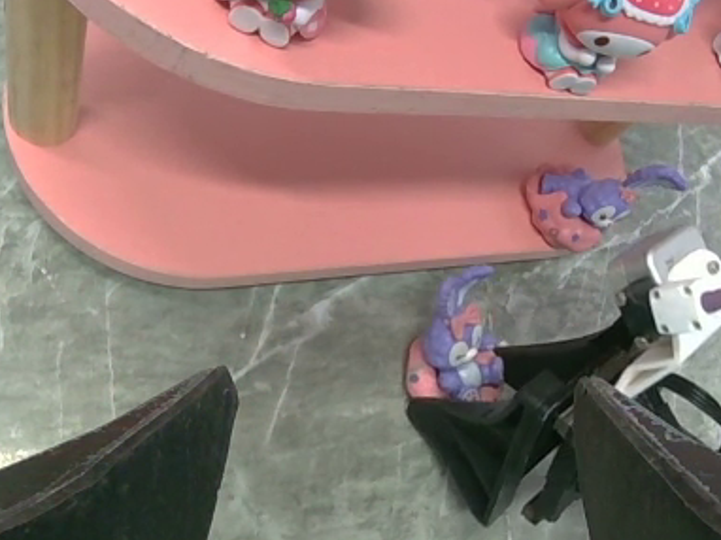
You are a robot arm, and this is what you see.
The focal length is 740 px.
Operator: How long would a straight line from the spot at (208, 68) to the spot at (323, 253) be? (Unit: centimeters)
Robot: 18.6 centimeters.
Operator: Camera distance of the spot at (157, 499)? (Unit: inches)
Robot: 4.4 inches.
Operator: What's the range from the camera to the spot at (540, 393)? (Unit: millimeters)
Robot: 309 millimeters.
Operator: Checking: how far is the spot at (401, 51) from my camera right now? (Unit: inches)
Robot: 10.0 inches.
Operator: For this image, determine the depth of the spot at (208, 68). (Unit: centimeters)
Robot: 22.9 centimeters.
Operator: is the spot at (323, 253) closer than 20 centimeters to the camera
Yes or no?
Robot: No.
